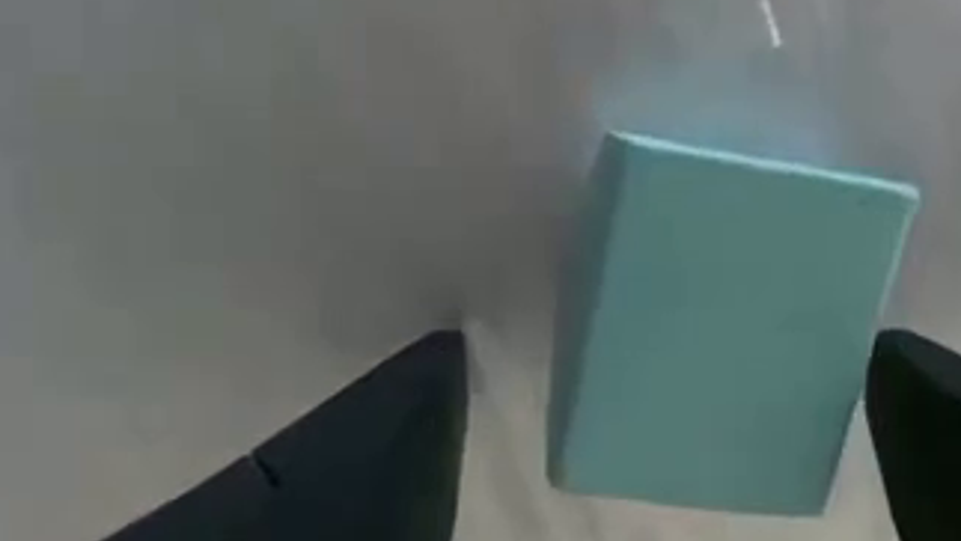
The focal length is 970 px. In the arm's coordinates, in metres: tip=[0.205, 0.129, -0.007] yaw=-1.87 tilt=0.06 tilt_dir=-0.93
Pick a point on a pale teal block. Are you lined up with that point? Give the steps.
Pale teal block: pixel (724, 319)
Where the gripper would land: (692, 383)
Gap right in the picture ≈ 0.002 m
Gap up in the picture ≈ 0.013 m
Picture right, in the arm's axes = (cos(yaw), sin(yaw)) = (cos(-1.87), sin(-1.87)) = (-0.295, -0.956)
Picture up, in the arm's axes = (-sin(yaw), cos(yaw)) = (0.956, -0.295)
Move = gap right × picture right + gap up × picture up = 0.002 × (-0.295, -0.956) + 0.013 × (0.956, -0.295) = (0.012, -0.006) m
Goal = tip + move = (0.205, 0.129) + (0.012, -0.006) = (0.217, 0.123) m
Distance to move = √(0.012² + (-0.006)²) = 0.013 m
Lined up (within 0.02 m)? 0.013 < 0.02, so yes
